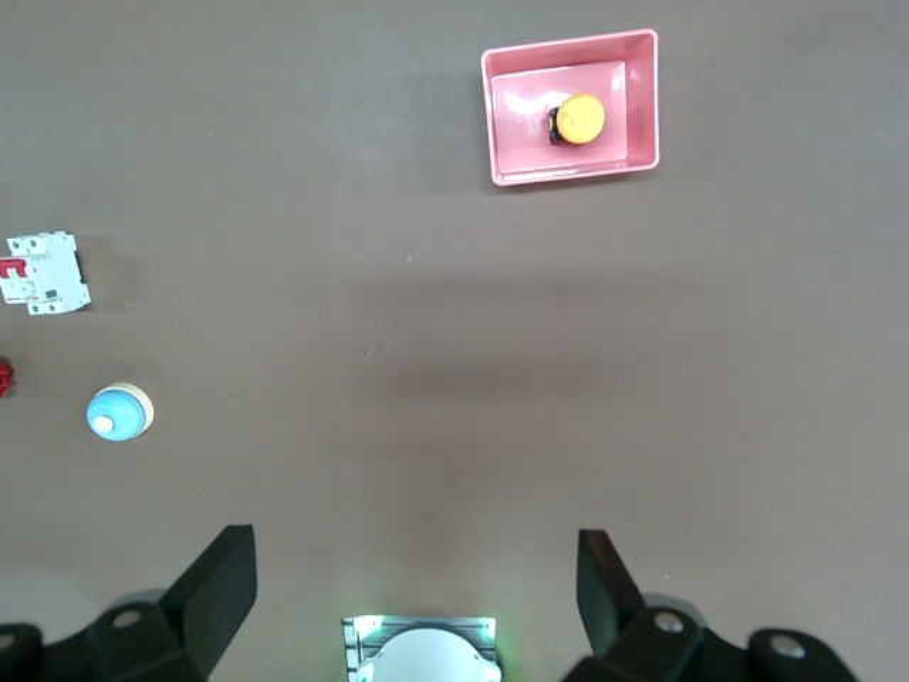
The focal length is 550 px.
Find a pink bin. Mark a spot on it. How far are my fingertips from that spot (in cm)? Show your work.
Where the fingertips would meet: pixel (421, 543), depth ≈ 16.4 cm
Pink bin: pixel (529, 78), depth ≈ 51.4 cm
Ahead = object depth − fingertip depth = 51.4 − 16.4 = 35.0 cm
Right of the fingertips ≈ 7.7 cm
Down from the fingertips ≈ -30.8 cm
Total distance = √(ahead² + right² + down²) = √(35.0² + 7.7² + (-30.8)²) = 47.3 cm
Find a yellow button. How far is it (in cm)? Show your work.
Position in the image: (583, 114)
Opposite edges: (556, 119), (604, 119)
Apparent size = 604 − 556 = 48 px
Actual size ≈ 4.2 cm
Distance from the camera = focal length × actual size ÷ apparent size = 550 × 4.2 ÷ 48 = 48.1 cm
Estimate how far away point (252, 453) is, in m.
0.64
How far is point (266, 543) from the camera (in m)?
0.67
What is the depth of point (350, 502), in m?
0.65
